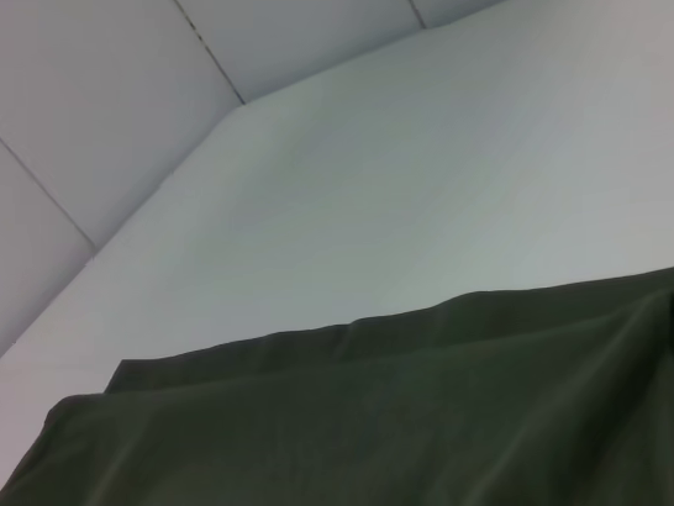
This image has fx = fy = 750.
Give the depth of the point at column 48, row 325 relative to the camera. approximately 0.901 m
Which is further off, the point at column 272, row 437 or the point at column 64, row 27? the point at column 64, row 27
Given the point at column 516, row 32 and the point at column 124, row 16, return the one farther from the camera. the point at column 124, row 16
Straight-line distance, the point at column 48, row 325 to the point at column 124, row 16? approximately 0.489 m
From this vantage point, how far off is the point at column 635, row 293? approximately 0.398 m
i need the depth for the point at column 145, row 172 approximately 1.115 m
